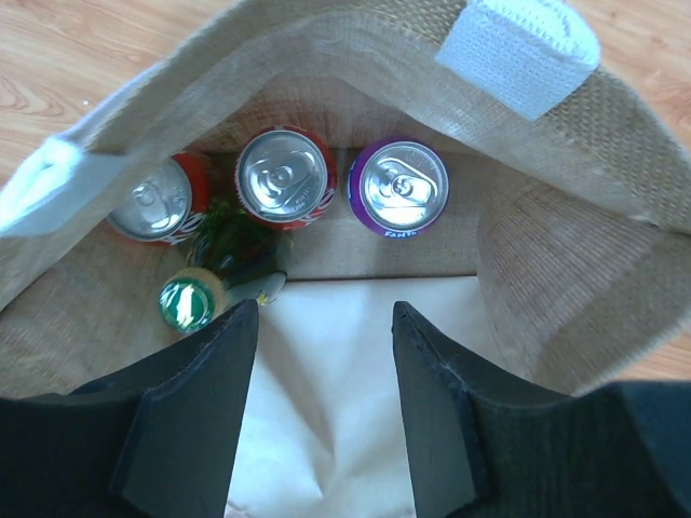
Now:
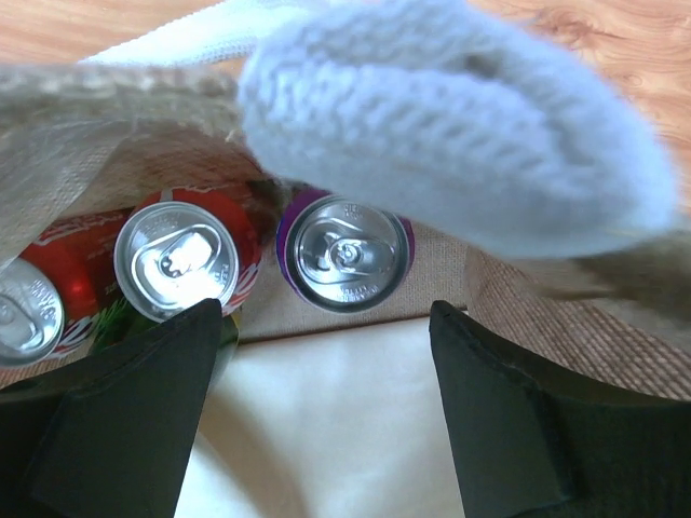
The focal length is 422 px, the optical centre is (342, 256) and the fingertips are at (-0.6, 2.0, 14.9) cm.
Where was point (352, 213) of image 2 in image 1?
[411, 157]
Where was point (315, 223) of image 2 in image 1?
[383, 161]
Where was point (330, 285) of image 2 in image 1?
[388, 209]
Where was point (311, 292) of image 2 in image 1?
[374, 213]
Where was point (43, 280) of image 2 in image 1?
[181, 176]
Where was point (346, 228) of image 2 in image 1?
[405, 168]
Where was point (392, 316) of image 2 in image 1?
[411, 273]
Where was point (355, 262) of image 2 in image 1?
[408, 193]
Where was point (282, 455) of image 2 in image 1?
[313, 373]
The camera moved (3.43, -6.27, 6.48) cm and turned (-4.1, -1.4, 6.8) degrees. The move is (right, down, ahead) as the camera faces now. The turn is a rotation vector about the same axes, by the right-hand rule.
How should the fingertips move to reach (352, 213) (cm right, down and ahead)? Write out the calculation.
Match in image 1: (411, 157)
Lens distortion: small
With the camera's turn undone = (411, 157) rotated by (4.1, 1.4, -6.8) degrees = (409, 116)
Parallax in y = 116 − 213 = -97 px
Pixels from centre = 116 − 256 = -140 px
Depth = (focal length × move down − pixels from centre × move ahead) / parallax = (422 × (-6.27) − (-140) × 6.48) / (-97) = (-2645.94 − (-907.2)) / (-97) = -1738.74 / (-97) = 17.9 cm
Right of the camera = (x − centre x) × depth / focal length = (352 − 342) × 17.9 / 422 = 0.4 cm
Down from the camera = (y − centre y) × depth / focal length = (213 − 256) × 17.9 / 422 = -1.8 cm
Offset = (right, down, depth) − fingertips = (0.4, -1.8, 17.9) − (-0.6, 2.0, 14.9) = (1.0, -3.8, 3.0) cm
Between the fingers? no
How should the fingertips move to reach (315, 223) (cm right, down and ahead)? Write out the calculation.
Match in image 1: (383, 161)
Lens distortion: small
With the camera's turn undone = (383, 161) rotated by (4.1, 1.4, -6.8) degrees = (381, 124)
Parallax in y = 124 − 223 = -99 px
Pixels from centre = 124 − 256 = -132 px
Depth = (focal length × move down − pixels from centre × move ahead) / parallax = (422 × (-6.27) − (-132) × 6.48) / (-99) = (-2645.94 − (-855.36)) / (-99) = -1790.58 / (-99) = 18.1 cm
Right of the camera = (x − centre x) × depth / focal length = (315 − 342) × 18.1 / 422 = -1.2 cm
Down from the camera = (y − centre y) × depth / focal length = (223 − 256) × 18.1 / 422 = -1.4 cm
Offset = (right, down, depth) − fingertips = (-1.2, -1.4, 18.1) − (-0.6, 2.0, 14.9) = (-0.6, -3.4, 3.2) cm
Between the fingers? no
